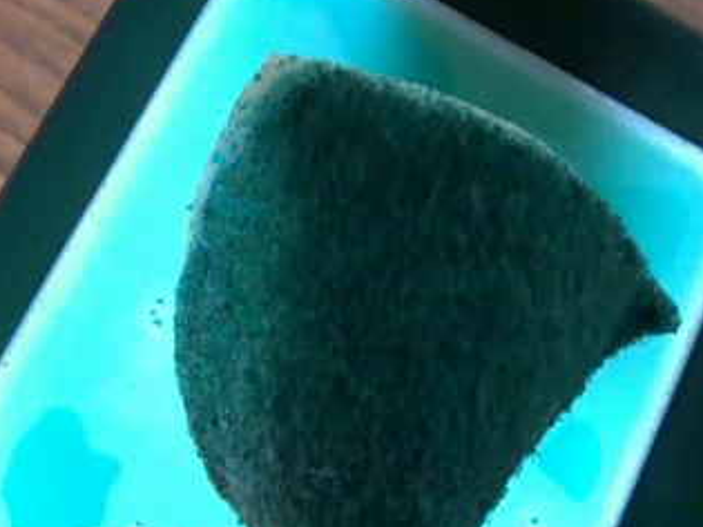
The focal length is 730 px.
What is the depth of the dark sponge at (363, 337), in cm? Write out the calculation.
True size ≈ 4.9 cm
Endpoints: (235, 508), (519, 130)
Size in pixels = √((519 - 235)² + (508 - 130)²) = 473 px
Depth = focal length × true size / size in pixels = 730 × 4.9 / 473 = 7.6 cm
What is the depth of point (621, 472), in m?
0.210
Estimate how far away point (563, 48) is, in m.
0.208
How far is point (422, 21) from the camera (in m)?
0.212
